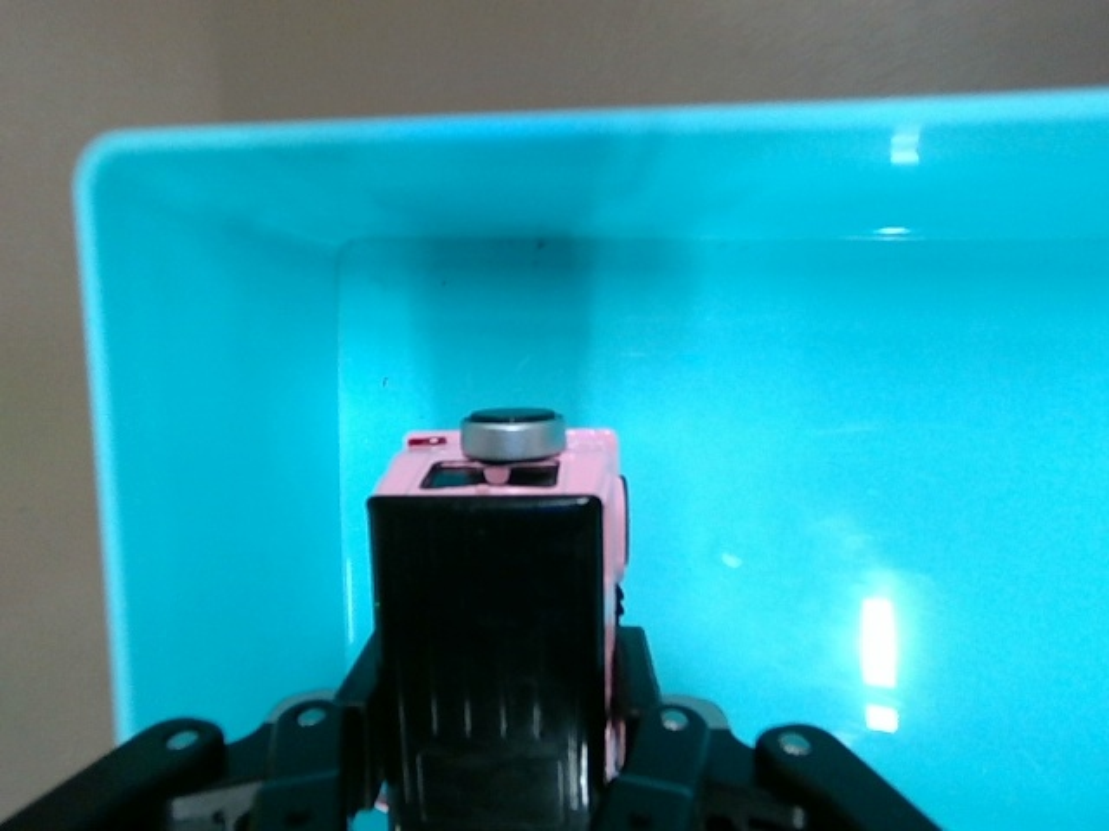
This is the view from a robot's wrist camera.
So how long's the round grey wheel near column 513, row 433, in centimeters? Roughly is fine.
approx. 2 cm
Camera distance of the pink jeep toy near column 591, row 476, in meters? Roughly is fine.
approx. 0.11 m
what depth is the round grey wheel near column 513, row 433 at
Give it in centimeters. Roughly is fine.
approx. 12 cm
